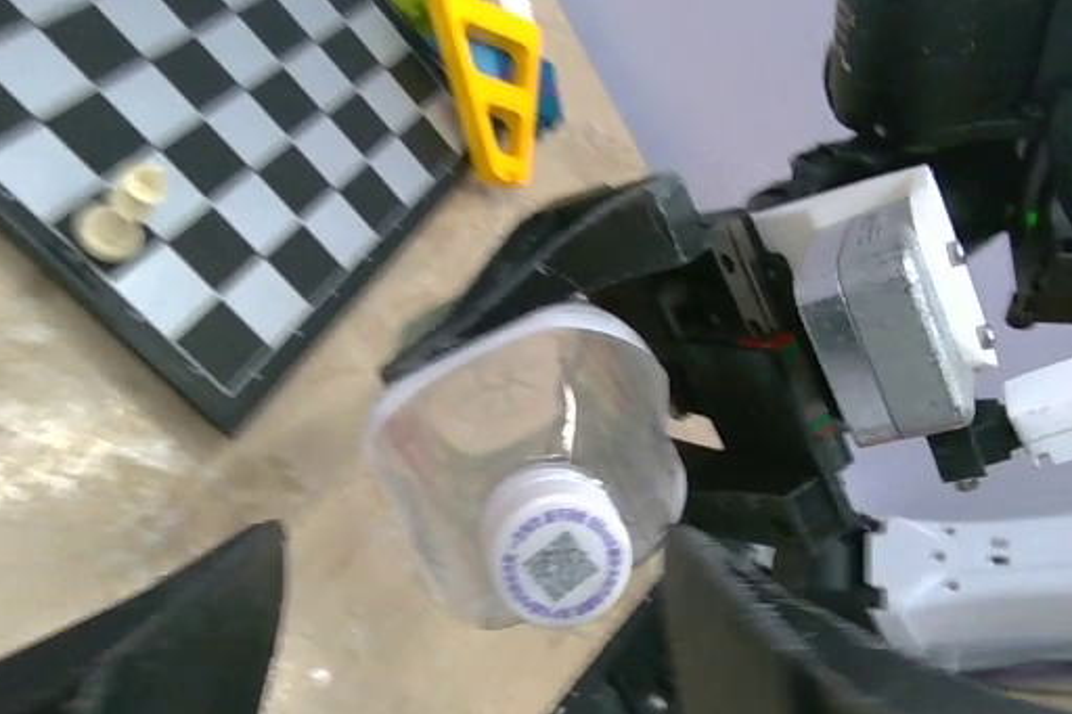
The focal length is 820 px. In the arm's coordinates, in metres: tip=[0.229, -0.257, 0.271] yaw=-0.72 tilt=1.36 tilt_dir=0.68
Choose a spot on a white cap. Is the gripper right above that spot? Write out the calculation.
White cap: pixel (555, 539)
Going straight down, the gripper lands at: (93, 681)
Gap right in the picture: about 0.021 m
Gap up in the picture: about 0.004 m
Picture right, in the arm's axes = (cos(yaw), sin(yaw)) = (cos(-0.72), sin(-0.72)) = (0.752, -0.659)
Picture up, in the arm's axes = (-sin(yaw), cos(yaw)) = (0.659, 0.752)
Move = gap right * picture right + gap up * picture up = 0.021 * (0.752, -0.659) + 0.004 * (0.659, 0.752) = (0.018, -0.011) m
Target = tip + move = (0.229, -0.257) + (0.018, -0.011) = (0.247, -0.268) m
Length of the move = sqrt(0.018^2 + (-0.011)^2) = 0.021 m
Lined up (within 0.02 m)? 0.021 >= 0.02, so no
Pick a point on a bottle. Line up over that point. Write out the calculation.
Bottle: pixel (499, 528)
Going straight down, the gripper lands at: (93, 681)
Gap right in the picture: about 0.012 m
Gap up in the picture: about 0.006 m
Picture right, in the arm's axes = (cos(yaw), sin(yaw)) = (cos(-0.72), sin(-0.72)) = (0.752, -0.659)
Picture up, in the arm's axes = (-sin(yaw), cos(yaw)) = (0.659, 0.752)
Move = gap right * picture right + gap up * picture up = 0.012 * (0.752, -0.659) + 0.006 * (0.659, 0.752) = (0.013, -0.003) m
Target = tip + move = (0.229, -0.257) + (0.013, -0.003) = (0.242, -0.260) m
Length of the move = sqrt(0.013^2 + (-0.003)^2) = 0.013 m
Lined up before the move (within 0.02 m)? 0.013 < 0.02, so yes
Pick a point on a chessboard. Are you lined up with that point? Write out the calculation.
Chessboard: pixel (49, 42)
Going straight down, the gripper lands at: (93, 681)
Gap right in the picture: about -0.086 m
Gap up in the picture: about 0.273 m
Picture right, in the arm's axes = (cos(yaw), sin(yaw)) = (cos(-0.72), sin(-0.72)) = (0.752, -0.659)
Picture up, in the arm's axes = (-sin(yaw), cos(yaw)) = (0.659, 0.752)
Move = gap right * picture right + gap up * picture up = -0.086 * (0.752, -0.659) + 0.273 * (0.659, 0.752) = (0.115, 0.262) m
Target = tip + move = (0.229, -0.257) + (0.115, 0.262) = (0.344, 0.005) m
Length of the move = sqrt(0.115^2 + 0.262^2) = 0.286 m
Lined up (within 0.02 m)? 0.286 >= 0.02, so no
